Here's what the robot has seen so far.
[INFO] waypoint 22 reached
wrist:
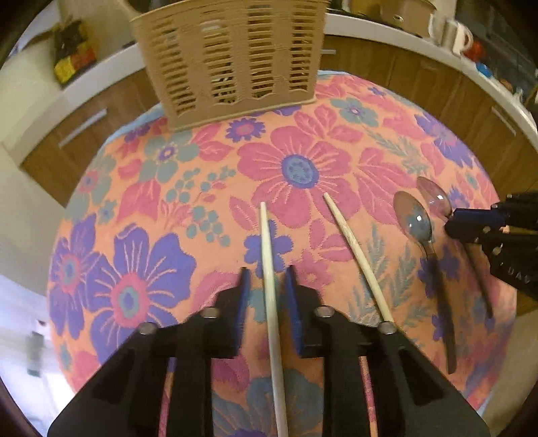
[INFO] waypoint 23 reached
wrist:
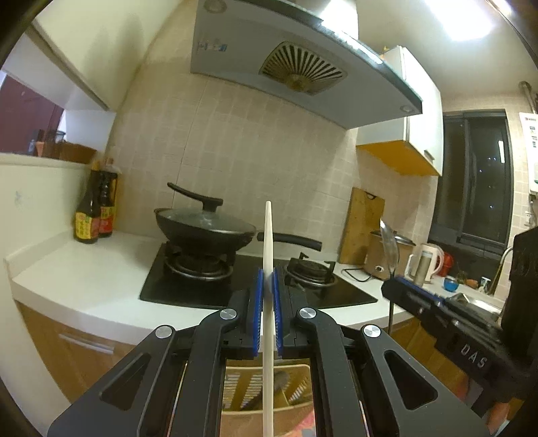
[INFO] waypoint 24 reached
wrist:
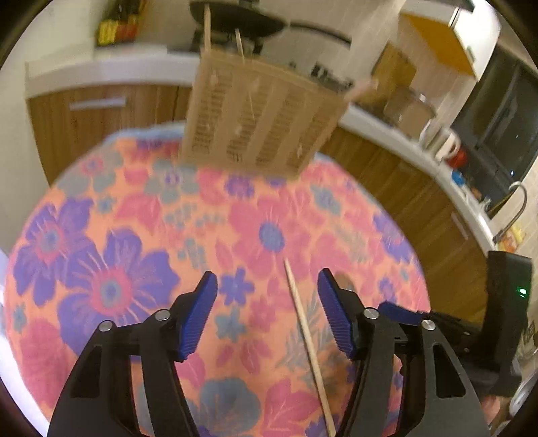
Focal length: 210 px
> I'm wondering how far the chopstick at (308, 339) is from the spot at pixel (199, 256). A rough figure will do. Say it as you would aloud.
thirteen centimetres
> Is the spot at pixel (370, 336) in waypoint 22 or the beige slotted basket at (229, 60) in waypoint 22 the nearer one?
the spot at pixel (370, 336) in waypoint 22
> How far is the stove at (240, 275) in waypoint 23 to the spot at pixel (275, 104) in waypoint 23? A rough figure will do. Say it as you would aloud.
seventy-nine centimetres
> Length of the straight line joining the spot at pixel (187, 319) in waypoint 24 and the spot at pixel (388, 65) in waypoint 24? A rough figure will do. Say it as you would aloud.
one hundred thirty-five centimetres
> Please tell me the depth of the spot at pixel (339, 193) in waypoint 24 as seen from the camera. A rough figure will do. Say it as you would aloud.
thirty-four centimetres
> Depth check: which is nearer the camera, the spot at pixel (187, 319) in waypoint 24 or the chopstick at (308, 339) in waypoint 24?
the spot at pixel (187, 319) in waypoint 24
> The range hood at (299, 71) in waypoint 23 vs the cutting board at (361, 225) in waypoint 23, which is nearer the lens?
the range hood
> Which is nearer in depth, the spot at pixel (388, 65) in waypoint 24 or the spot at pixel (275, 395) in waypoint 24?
the spot at pixel (275, 395) in waypoint 24
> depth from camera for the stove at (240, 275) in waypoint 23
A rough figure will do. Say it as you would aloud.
sixty-three centimetres
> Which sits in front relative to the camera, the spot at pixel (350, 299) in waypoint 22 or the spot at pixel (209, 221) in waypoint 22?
the spot at pixel (350, 299) in waypoint 22
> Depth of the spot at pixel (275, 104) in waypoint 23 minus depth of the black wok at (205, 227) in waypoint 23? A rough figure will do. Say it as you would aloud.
forty-one centimetres
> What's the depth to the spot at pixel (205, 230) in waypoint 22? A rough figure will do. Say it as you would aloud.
fourteen centimetres
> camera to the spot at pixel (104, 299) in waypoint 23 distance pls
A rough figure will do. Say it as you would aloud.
twenty-nine centimetres
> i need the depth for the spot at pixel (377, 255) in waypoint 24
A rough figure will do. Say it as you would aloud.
twenty-eight centimetres
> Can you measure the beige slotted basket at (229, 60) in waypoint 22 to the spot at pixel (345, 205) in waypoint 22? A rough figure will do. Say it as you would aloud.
seventeen centimetres
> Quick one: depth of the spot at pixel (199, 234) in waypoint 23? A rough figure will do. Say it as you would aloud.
forty-seven centimetres
